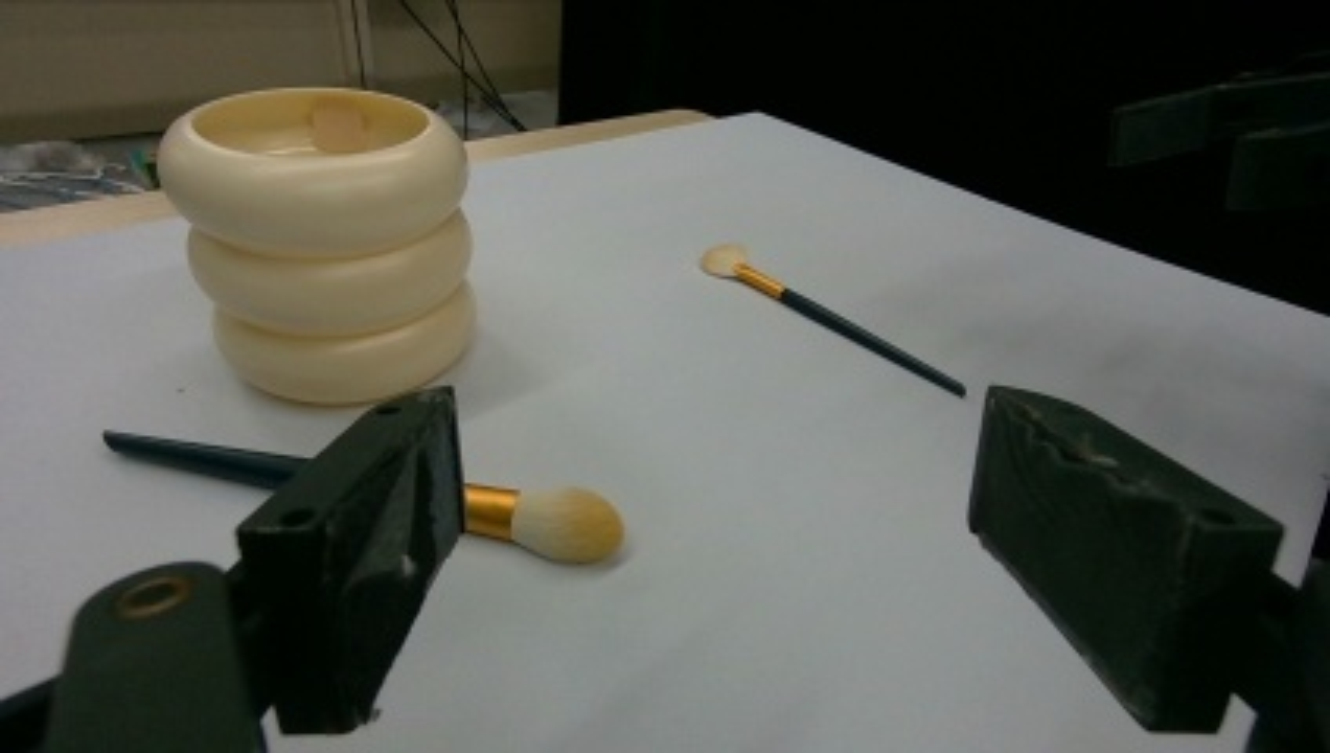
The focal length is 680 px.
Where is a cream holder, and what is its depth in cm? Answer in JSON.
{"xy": [312, 174], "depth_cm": 21.5}
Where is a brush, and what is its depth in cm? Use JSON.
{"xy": [559, 522], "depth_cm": 21.4}
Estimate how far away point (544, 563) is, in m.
0.22
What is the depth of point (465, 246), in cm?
27.4
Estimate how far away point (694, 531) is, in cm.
23.7
